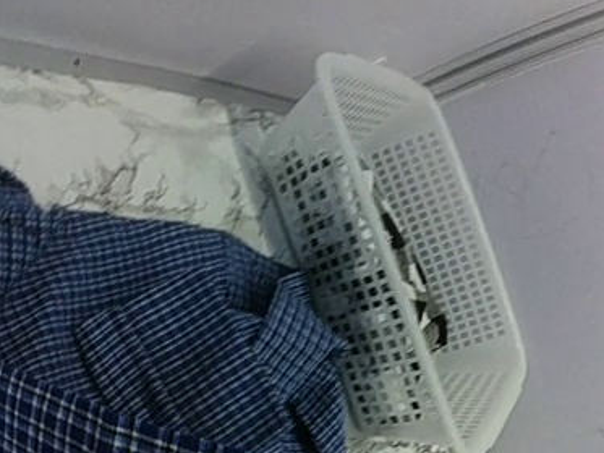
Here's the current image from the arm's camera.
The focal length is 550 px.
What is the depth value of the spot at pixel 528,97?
I'd estimate 58 cm.

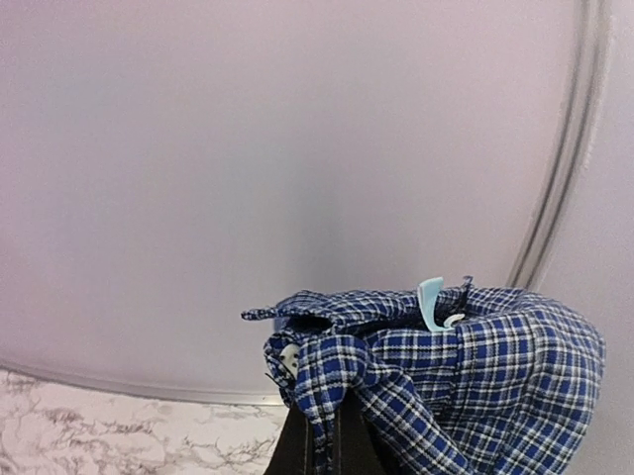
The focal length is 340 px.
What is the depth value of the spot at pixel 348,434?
I'd estimate 7 cm.

